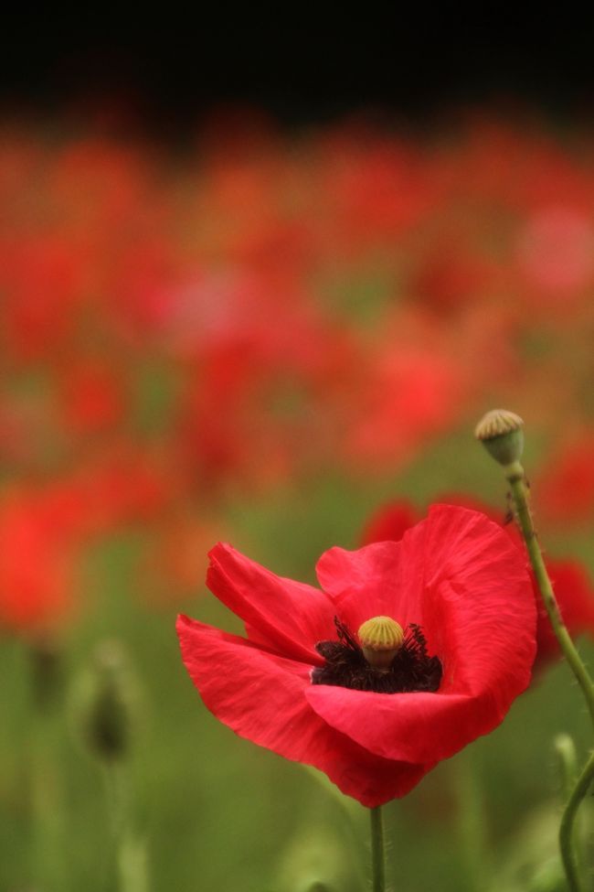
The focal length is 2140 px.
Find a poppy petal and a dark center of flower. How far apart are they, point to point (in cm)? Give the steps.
Poppy petal: at (283, 714), depth ≈ 44.7 cm
Dark center of flower: at (378, 659), depth ≈ 47.2 cm
Offset across the image ≈ 2.3 cm
Depth offset = 47.2 - 44.7 = 2.5 cm
Total distance = √(offset across the image² + depth offset²) = √(2.3² + 2.5²) = 3.4 cm
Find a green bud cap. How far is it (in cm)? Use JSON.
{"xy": [502, 435], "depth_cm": 43.6}
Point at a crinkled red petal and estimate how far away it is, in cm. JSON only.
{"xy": [453, 625], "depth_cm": 45.7}
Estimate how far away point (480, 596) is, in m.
0.452
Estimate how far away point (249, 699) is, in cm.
44.8
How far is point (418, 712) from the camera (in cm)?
42.6
